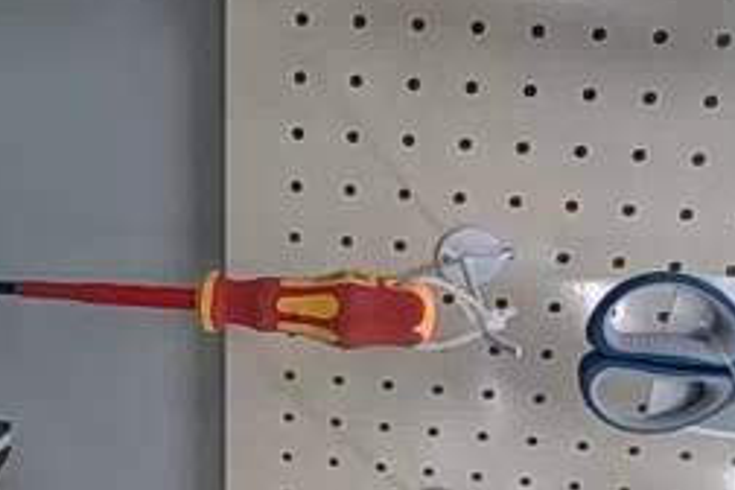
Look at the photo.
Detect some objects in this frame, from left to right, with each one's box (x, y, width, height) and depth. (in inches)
1. yellow object: [277, 295, 61, 26]; 10.1 in
2. white pegboard hook: [405, 228, 117, 131]; 13.4 in

